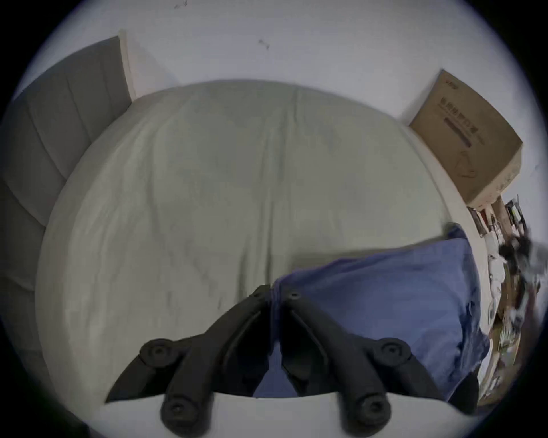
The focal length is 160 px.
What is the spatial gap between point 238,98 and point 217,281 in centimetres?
45.7

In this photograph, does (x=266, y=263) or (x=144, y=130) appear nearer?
(x=266, y=263)

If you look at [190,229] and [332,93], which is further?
[332,93]

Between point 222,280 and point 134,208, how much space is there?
165 millimetres

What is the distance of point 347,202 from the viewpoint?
0.742ft

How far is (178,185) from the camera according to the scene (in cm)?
19.9

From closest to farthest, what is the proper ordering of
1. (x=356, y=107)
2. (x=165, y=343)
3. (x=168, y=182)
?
(x=165, y=343), (x=168, y=182), (x=356, y=107)

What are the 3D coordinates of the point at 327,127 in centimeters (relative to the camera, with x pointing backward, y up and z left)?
(-33.9, 22.5, -12.9)

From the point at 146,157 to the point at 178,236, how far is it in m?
0.185

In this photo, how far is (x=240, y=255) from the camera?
0.550 feet

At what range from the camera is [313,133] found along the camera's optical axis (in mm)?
308

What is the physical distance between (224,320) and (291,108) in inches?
18.04

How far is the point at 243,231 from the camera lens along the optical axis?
18.1 cm

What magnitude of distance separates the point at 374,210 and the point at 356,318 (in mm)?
163

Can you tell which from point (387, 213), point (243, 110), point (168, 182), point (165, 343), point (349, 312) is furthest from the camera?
point (243, 110)

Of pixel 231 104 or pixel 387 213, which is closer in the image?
pixel 387 213

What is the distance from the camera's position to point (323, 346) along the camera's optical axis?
0.165 ft

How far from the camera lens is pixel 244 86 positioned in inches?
16.94

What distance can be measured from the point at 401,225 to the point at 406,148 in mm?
395

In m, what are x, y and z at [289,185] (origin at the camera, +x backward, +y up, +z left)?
(-0.223, 0.048, -0.021)

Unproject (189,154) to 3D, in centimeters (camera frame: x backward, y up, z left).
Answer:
(-23.0, 10.7, 13.9)

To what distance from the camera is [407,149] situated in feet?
1.330

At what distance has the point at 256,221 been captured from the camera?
0.190 m
